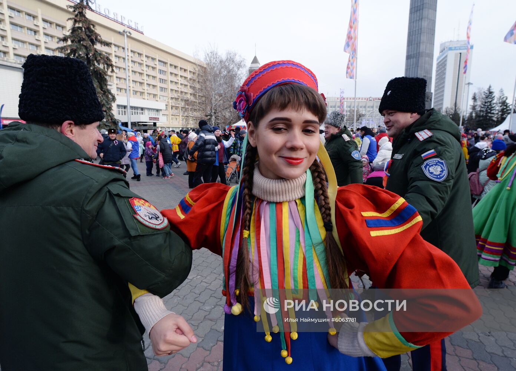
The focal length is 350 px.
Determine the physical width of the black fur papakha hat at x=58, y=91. 223 millimeters
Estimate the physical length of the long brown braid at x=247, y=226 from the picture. 434 millimeters
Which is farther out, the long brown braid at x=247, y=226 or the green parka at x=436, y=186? The green parka
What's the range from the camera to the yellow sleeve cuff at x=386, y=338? 791 millimeters
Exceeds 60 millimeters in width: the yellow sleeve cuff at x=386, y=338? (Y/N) Y
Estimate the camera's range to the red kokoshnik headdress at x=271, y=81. 916 millimeters
